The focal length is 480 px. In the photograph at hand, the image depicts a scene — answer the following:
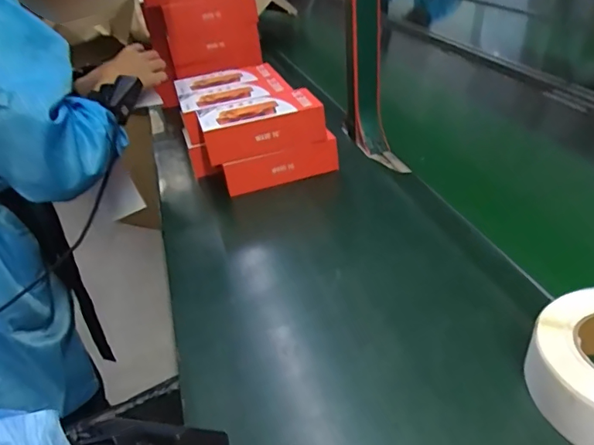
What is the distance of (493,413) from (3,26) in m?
0.65

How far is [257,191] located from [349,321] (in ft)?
1.08

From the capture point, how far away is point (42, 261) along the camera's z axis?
0.72m

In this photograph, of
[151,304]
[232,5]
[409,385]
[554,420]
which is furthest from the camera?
[151,304]

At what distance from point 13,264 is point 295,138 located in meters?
0.44

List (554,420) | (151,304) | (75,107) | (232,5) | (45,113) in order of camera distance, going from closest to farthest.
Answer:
1. (554,420)
2. (45,113)
3. (75,107)
4. (232,5)
5. (151,304)

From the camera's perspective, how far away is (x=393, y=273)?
0.55m

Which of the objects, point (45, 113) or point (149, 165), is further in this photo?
point (149, 165)

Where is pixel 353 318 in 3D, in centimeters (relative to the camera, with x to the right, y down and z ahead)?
(6.1, 10.3, 50.6)

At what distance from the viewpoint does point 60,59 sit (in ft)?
1.96

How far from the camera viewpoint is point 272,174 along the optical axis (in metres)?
0.76

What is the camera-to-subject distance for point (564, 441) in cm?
37.2

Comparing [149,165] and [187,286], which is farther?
[149,165]

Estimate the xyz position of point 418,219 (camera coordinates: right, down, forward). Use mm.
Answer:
(160, -3, 626)

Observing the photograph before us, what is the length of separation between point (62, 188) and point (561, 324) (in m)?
0.56

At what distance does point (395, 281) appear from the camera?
0.54 meters

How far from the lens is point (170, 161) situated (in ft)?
2.94

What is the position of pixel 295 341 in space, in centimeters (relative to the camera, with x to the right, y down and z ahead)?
(-0.1, 12.3, 49.6)

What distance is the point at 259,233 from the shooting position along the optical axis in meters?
0.70

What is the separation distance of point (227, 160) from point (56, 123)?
0.24m

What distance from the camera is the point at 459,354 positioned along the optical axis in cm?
45.5

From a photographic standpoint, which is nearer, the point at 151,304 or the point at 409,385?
the point at 409,385

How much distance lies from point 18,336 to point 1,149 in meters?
0.28
